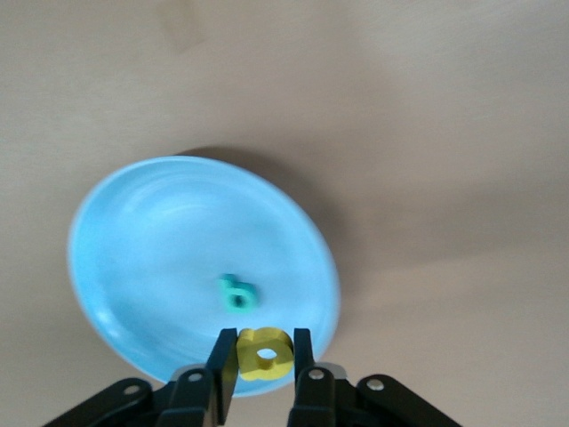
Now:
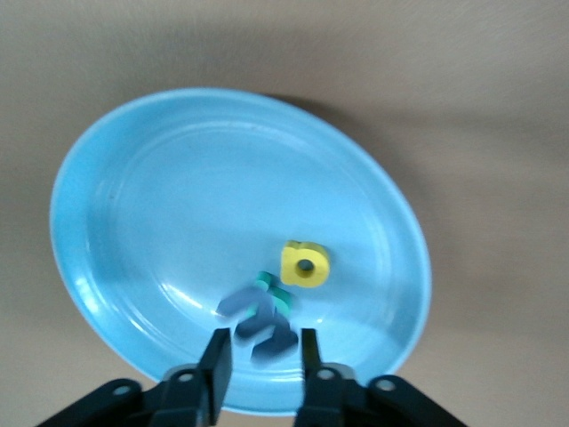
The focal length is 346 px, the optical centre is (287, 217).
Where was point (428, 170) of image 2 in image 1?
[289, 157]
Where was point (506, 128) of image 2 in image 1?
[317, 111]
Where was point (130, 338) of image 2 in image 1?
[157, 363]
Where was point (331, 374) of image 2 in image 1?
on the gripper
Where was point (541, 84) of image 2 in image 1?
[320, 78]
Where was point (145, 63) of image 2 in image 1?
[98, 167]
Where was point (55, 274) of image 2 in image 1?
[97, 337]
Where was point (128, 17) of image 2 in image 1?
[79, 146]
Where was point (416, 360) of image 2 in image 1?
[369, 302]
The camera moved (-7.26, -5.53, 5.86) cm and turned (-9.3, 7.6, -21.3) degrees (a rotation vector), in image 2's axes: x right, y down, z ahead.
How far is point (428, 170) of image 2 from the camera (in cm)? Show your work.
Match in image 1: (289, 157)
Lens distortion: small
With the camera's turn undone = (289, 157) rotated by (9.3, -7.6, 21.3) degrees = (276, 94)
Shift in x = 276 - 428 = -152 px
Pixels from centre = 276 - 287 = -11 px
Depth = (focal length * move right - pixels from centre * move ahead) / shift = (346 * (-7.26) - (-11) * 5.86) / (-152) = (-2511.96 - (-64.46)) / (-152) = -2447.5 / (-152) = 16.1 cm
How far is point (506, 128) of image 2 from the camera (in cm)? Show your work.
Match in image 1: (317, 111)
Lens distortion: small
With the camera's turn undone = (317, 111) rotated by (9.3, -7.6, 21.3) degrees = (321, 60)
Shift in x = 321 - 506 = -185 px
Pixels from centre = 321 - 287 = 34 px
Depth = (focal length * move right - pixels from centre * move ahead) / shift = (346 * (-7.26) - 34 * 5.86) / (-185) = (-2511.96 - 199.24) / (-185) = -2711.2 / (-185) = 14.7 cm
